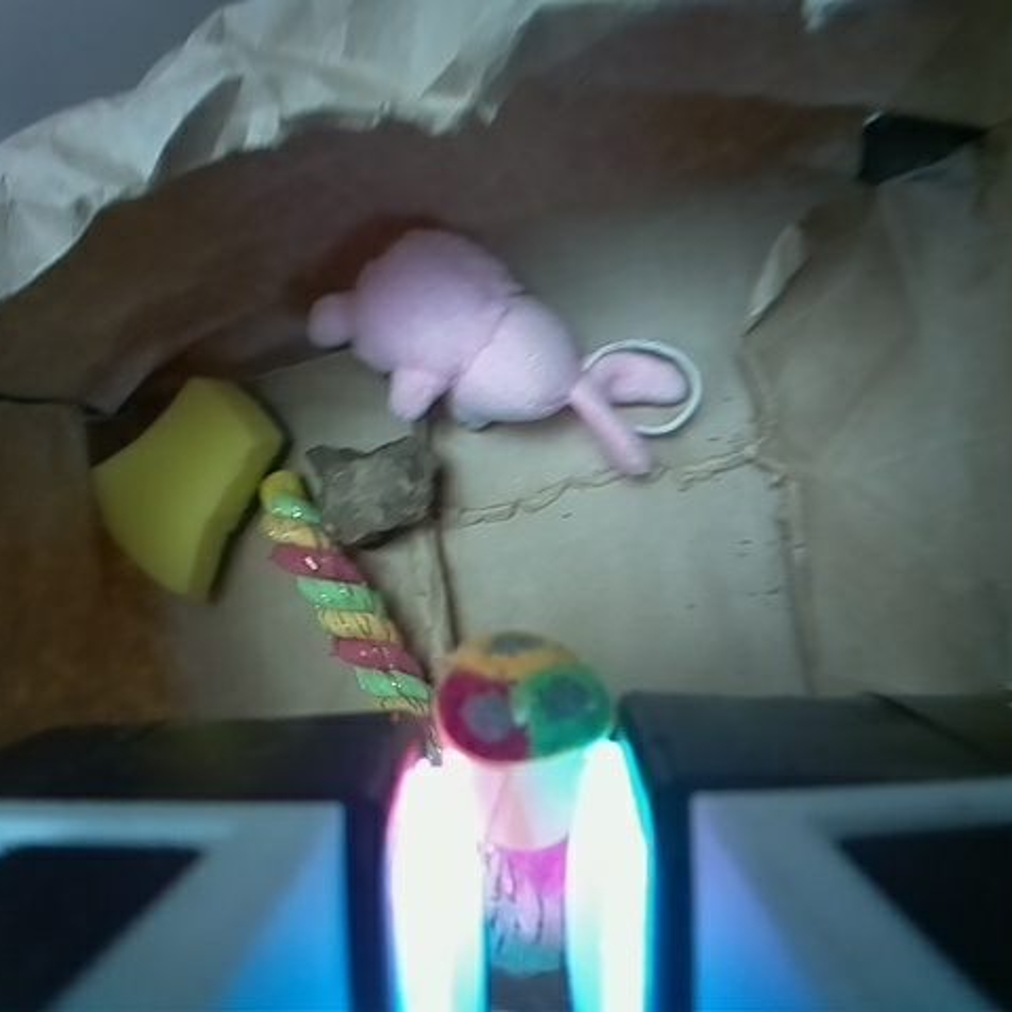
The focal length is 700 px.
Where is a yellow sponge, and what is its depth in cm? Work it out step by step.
Position in the image: (176, 490)
Edge pixels: (136, 561), (225, 381)
Span in the image = √((225 - 136)² + (561 - 381)²) = 201 px
Actual span ≈ 6.0 cm
Distance from the camera = focal length · actual span / span in the image = 700 · 6.0 / 201 = 20.9 cm
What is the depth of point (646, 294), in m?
0.210
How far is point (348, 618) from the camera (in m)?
0.208
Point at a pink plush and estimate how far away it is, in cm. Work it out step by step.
Position in the image: (437, 317)
Edge pixels: (356, 282), (649, 460)
Span in the image = √((649 - 356)² + (460 - 282)²) = 343 px
Actual span ≈ 9.4 cm
Distance from the camera = focal length · actual span / span in the image = 700 · 9.4 / 343 = 19.2 cm
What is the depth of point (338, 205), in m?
0.184
